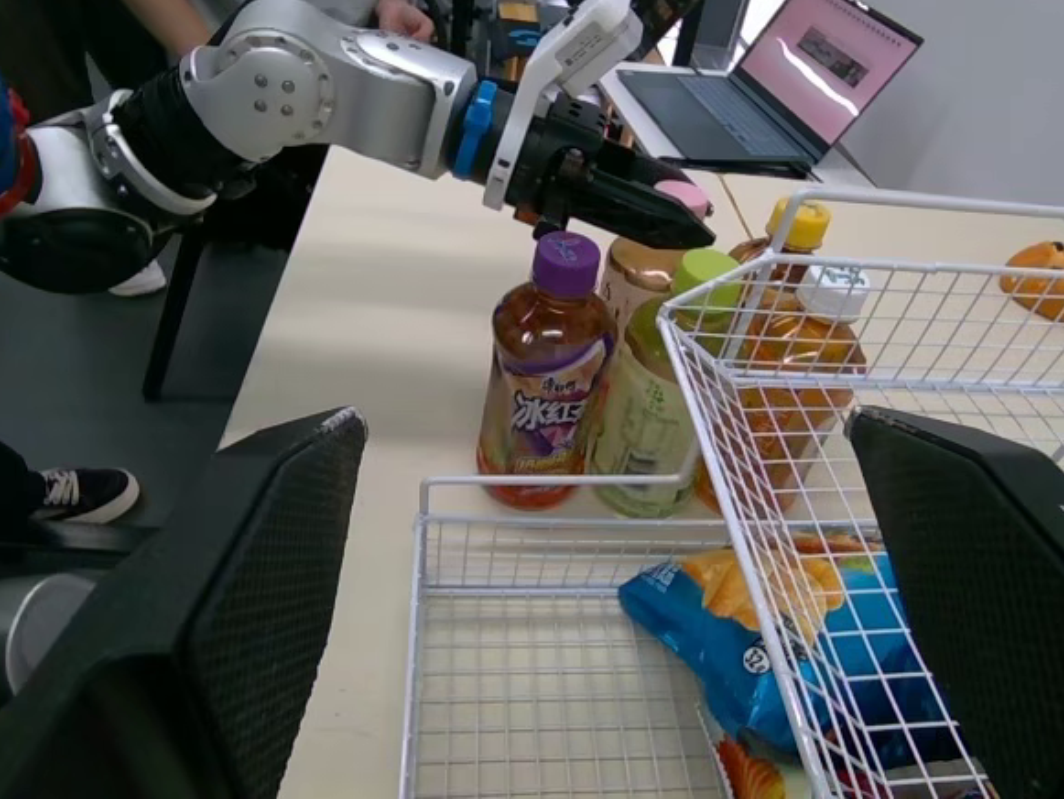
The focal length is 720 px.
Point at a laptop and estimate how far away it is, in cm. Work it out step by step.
Position in the image: (830, 52)
Edges: (673, 141), (897, 25)
Span in the image = √((897 − 673)² + (141 − 25)²) = 252 px
Real span ≈ 37.2 cm
Distance from the camera = focal length × real span ÷ span in the image = 720 × 37.2 ÷ 252 = 106.3 cm
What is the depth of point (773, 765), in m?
0.26
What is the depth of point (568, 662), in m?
0.34
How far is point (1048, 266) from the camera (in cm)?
59.0
